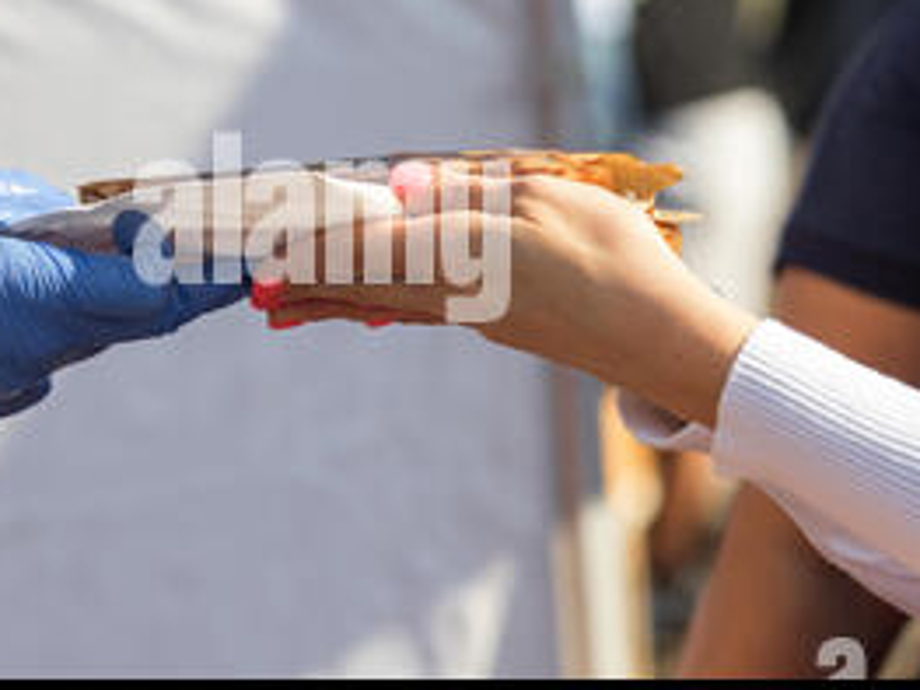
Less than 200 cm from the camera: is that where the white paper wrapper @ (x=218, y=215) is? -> Yes.
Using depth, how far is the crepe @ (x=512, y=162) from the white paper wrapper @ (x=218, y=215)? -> Close to 11.6 cm.
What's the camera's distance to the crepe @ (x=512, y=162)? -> Depth: 107.7 cm.
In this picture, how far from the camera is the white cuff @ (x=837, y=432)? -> Approximately 106.8 cm.
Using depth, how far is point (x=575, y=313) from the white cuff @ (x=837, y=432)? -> ~10.9 cm
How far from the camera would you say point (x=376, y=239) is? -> Close to 103.8 cm.
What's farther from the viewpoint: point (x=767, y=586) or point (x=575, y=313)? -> It's point (x=767, y=586).
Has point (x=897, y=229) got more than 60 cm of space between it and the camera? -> Yes.
